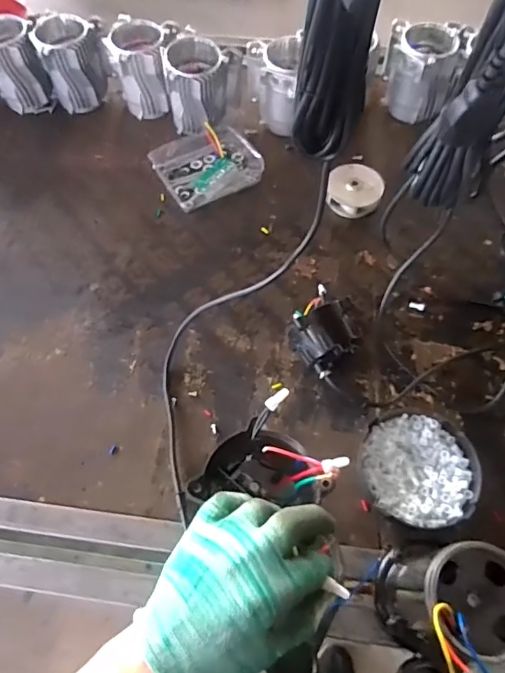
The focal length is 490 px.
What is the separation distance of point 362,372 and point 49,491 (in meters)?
0.460

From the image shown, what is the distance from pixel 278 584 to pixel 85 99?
3.067ft

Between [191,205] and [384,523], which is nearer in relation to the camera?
[384,523]

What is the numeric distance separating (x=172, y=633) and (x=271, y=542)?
0.086 meters

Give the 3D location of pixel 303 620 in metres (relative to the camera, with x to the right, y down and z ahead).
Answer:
(0.036, 0.198, 0.344)

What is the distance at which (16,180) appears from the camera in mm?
904

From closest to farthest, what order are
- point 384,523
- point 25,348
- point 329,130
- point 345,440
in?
point 329,130, point 384,523, point 345,440, point 25,348

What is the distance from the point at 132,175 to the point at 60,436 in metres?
0.482

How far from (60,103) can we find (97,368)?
0.590m

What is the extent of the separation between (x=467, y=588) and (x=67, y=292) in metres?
0.658

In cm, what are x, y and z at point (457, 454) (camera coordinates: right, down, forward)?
(25.9, 14.9, 62.1)

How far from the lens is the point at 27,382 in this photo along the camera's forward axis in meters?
0.717

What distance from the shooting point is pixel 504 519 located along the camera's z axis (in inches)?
23.98

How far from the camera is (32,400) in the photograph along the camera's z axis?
706mm

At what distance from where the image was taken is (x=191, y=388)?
0.701 metres

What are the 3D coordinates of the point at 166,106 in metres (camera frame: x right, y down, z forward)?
(-0.163, -0.439, 0.938)

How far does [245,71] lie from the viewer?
0.901 metres

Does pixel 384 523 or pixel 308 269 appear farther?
pixel 308 269

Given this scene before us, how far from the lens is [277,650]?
1.089 feet

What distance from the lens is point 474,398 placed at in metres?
0.679

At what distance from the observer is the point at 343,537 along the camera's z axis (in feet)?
2.021

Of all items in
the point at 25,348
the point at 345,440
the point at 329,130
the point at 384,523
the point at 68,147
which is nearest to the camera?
the point at 329,130

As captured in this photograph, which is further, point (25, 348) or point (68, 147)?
point (68, 147)
